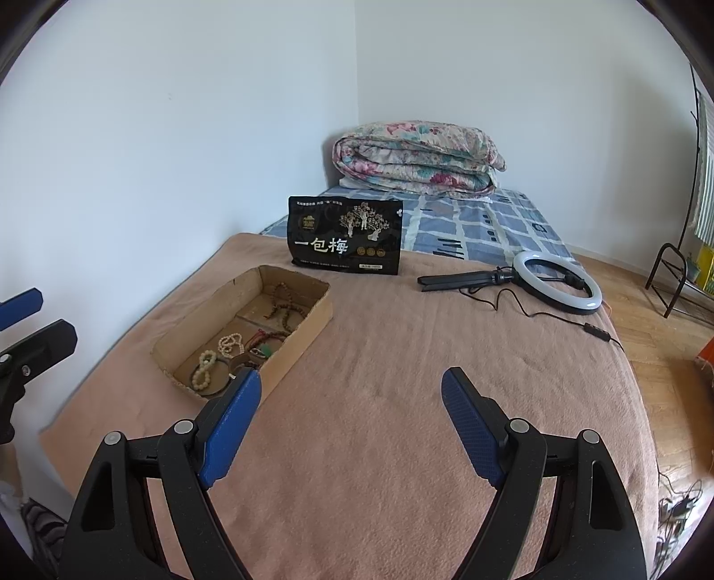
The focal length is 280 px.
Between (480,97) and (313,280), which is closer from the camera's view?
(313,280)

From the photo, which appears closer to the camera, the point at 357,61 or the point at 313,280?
the point at 313,280

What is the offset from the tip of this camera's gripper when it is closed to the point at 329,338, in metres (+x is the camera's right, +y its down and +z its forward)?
(-0.035, 0.027, 0.290)

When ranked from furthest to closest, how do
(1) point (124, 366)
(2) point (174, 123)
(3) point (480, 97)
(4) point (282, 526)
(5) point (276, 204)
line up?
(3) point (480, 97), (5) point (276, 204), (2) point (174, 123), (1) point (124, 366), (4) point (282, 526)

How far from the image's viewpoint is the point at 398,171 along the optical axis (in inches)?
42.17

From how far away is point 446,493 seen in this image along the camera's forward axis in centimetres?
22.0

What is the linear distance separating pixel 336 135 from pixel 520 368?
1.263 m

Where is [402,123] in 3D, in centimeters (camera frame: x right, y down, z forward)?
(21.7, -73.1, 98.0)

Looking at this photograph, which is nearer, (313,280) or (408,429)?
(408,429)

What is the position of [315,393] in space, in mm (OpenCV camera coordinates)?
(-46, 124, 336)

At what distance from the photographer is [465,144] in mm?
893

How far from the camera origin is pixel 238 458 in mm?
257

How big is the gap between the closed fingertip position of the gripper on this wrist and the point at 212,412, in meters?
0.069

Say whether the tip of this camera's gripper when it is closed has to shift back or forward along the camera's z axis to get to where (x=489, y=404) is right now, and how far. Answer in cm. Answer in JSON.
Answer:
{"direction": "back", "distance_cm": 4.6}

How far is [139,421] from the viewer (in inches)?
10.89

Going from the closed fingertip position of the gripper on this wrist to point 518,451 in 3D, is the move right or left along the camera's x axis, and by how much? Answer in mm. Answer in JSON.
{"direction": "right", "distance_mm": 48}

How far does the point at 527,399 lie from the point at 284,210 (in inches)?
36.08

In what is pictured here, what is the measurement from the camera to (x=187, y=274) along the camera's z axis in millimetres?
583

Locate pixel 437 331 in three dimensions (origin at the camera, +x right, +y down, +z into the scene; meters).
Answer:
(0.137, 0.055, 0.422)

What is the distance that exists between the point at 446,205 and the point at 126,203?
3.380ft

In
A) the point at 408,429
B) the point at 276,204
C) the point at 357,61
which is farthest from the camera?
the point at 357,61

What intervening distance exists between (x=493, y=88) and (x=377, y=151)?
2.765 ft

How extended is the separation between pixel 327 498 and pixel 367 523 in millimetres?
50

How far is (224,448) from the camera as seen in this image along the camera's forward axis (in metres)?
0.074

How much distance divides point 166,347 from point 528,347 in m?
0.563

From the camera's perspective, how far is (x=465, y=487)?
0.729ft

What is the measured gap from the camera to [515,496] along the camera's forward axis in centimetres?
4.5
